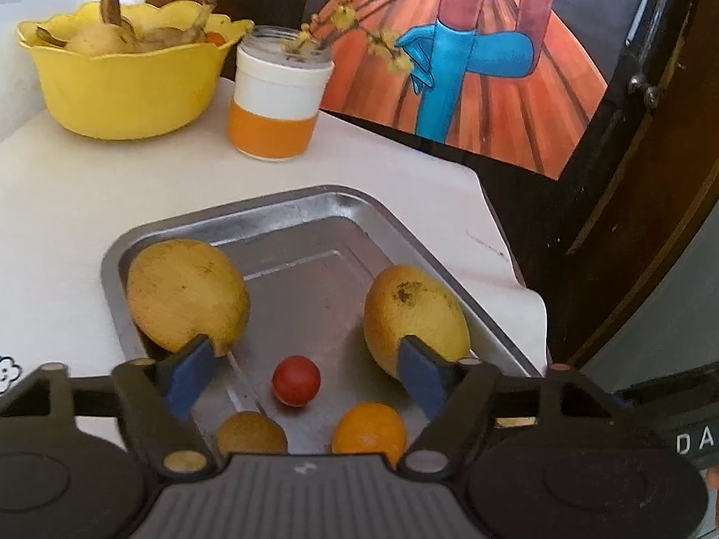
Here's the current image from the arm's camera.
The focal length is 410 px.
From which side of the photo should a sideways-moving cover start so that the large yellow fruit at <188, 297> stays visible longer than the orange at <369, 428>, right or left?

Right.

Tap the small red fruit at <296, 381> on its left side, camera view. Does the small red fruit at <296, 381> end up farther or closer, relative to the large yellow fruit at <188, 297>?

Farther.

